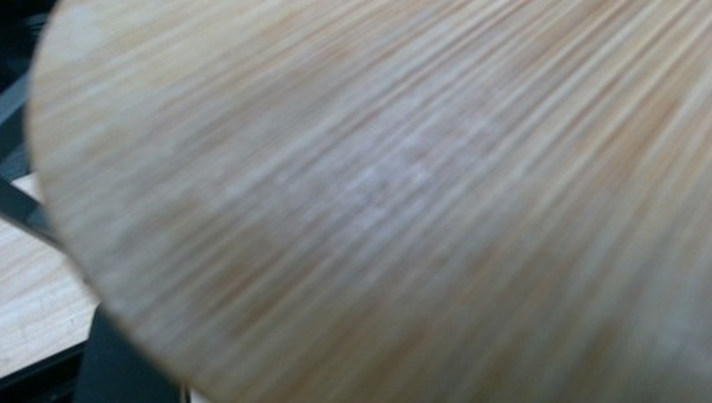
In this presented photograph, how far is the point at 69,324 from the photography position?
0.925ft

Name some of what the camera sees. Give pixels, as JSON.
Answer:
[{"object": "blurred wooden lid", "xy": [378, 192]}]

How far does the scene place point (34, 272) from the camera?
1.008 ft

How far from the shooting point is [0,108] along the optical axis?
0.151m

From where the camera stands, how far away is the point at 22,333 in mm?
281

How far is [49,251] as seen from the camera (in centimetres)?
31.8
